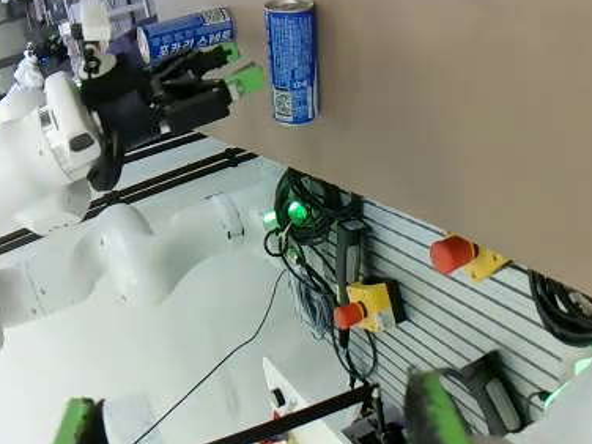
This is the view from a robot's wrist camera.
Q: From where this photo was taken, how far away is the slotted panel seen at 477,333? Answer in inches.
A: 28.7
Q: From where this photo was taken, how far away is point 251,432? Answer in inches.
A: 29.5
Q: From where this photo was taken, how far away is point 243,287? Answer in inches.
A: 74.3
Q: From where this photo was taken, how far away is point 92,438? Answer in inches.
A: 4.9
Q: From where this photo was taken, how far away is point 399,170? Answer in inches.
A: 21.5
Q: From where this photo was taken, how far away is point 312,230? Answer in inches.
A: 41.1
